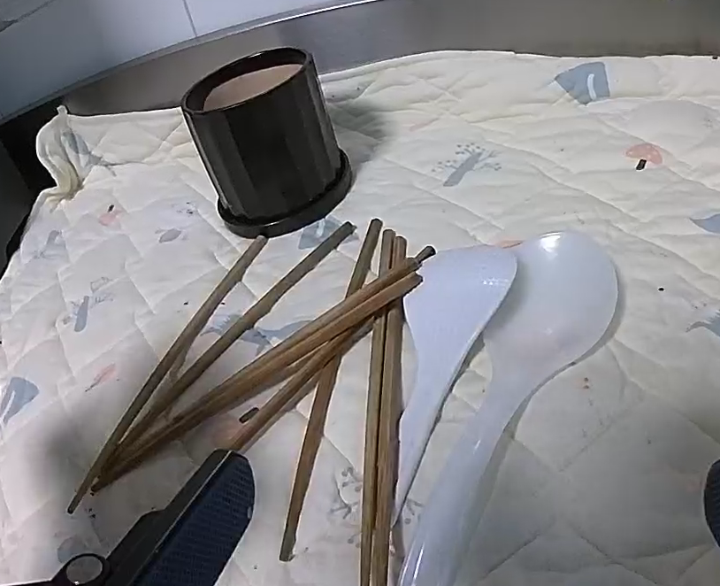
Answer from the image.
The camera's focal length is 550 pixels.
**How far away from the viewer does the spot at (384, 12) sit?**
approximately 44.1 cm

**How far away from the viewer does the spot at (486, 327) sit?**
approximately 29.3 cm

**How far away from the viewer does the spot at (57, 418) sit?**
approximately 34.1 cm

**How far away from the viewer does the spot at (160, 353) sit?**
approximately 35.4 cm

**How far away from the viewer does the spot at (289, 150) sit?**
approximately 37.1 cm

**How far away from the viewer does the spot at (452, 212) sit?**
approximately 37.4 cm

